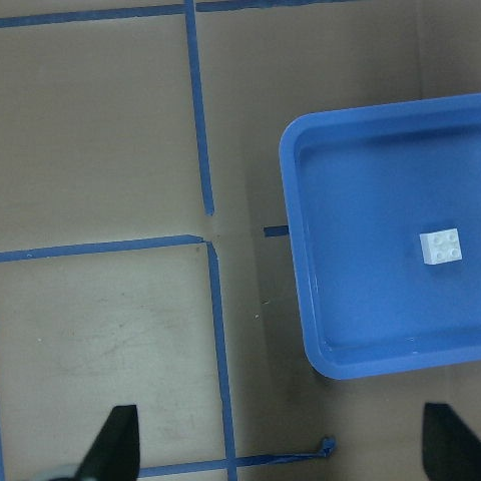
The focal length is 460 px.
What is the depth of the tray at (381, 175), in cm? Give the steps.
Physical span ≈ 26.5 cm
Opposite edges: (419, 101), (451, 363)
Apparent span = √((451 − 419)² + (363 − 101)²) = 264 px
Depth = focal length × physical span ÷ apparent span = 460 × 26.5 ÷ 264 = 46.2 cm
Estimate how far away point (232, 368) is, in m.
0.489
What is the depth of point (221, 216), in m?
0.487
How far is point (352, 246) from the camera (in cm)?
49.2
